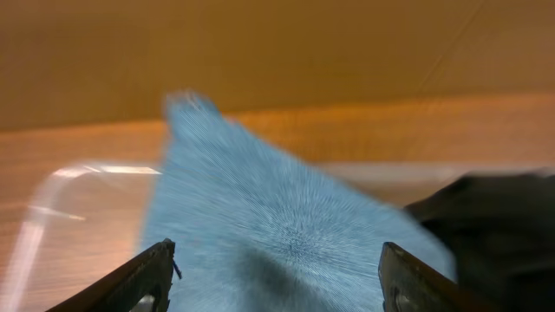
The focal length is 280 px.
Tell me which way, left or right, the TCP should go for the container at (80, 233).
left
Along the gripper's forward direction, how far do the fingertips have left to the container?
roughly 151 millimeters
